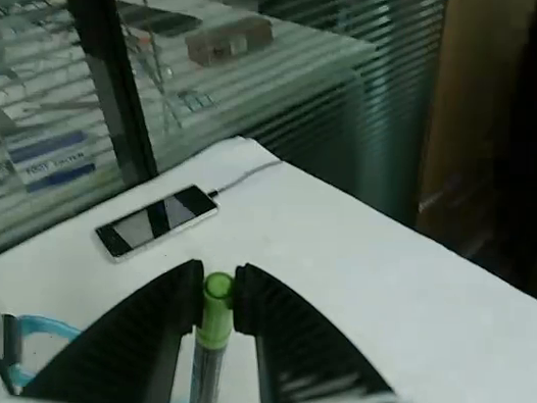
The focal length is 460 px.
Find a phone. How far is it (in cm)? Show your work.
Pixel: (157, 222)
Edges: (104, 245), (209, 195)
Size in the image = sqrt((209 - 104)**2 + (245 - 195)**2) = 116 px
True size ~ 16.7 cm
Distance from the camera = focal length * true size / size in the image = 460 * 16.7 / 116 = 66.2 cm
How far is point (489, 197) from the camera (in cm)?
164.4
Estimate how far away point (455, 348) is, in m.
0.461
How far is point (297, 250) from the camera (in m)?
0.590
